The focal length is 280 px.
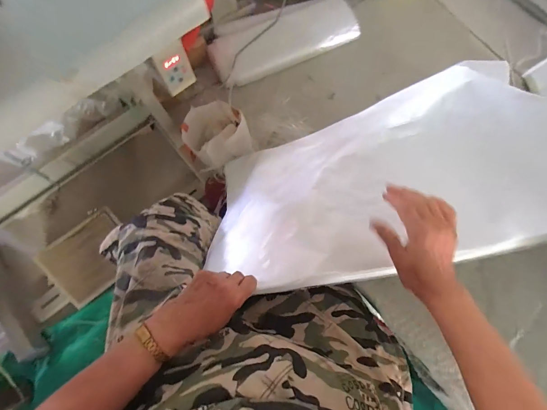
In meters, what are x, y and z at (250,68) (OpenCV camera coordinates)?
(-0.087, -0.529, 1.097)

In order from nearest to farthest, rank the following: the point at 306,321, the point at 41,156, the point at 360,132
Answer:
the point at 306,321
the point at 360,132
the point at 41,156

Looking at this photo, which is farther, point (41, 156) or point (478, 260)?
point (41, 156)

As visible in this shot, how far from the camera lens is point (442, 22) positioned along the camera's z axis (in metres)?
1.295

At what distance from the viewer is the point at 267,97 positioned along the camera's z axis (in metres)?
1.077

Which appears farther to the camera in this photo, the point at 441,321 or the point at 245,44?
the point at 245,44

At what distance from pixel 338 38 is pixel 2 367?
163.5cm

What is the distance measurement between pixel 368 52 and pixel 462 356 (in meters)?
1.264

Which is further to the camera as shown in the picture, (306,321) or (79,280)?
(79,280)

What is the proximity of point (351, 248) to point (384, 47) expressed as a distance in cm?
118.6

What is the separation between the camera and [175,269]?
0.480 metres

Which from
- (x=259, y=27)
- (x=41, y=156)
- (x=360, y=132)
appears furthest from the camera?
(x=259, y=27)

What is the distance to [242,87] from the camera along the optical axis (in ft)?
3.622

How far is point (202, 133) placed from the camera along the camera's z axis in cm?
90.7

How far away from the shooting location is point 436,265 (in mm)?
336

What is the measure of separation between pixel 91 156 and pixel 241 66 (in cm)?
61.7

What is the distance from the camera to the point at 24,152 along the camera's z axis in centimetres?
77.0

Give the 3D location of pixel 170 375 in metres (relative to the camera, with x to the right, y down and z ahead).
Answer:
(-0.128, 0.212, 0.350)

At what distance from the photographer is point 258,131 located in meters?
1.020

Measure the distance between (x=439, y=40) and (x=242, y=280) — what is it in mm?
1444

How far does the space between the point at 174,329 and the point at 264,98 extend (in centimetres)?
92.4

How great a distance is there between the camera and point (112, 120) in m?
0.843

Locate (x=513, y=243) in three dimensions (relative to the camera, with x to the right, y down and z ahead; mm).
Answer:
(393, 63, 463)
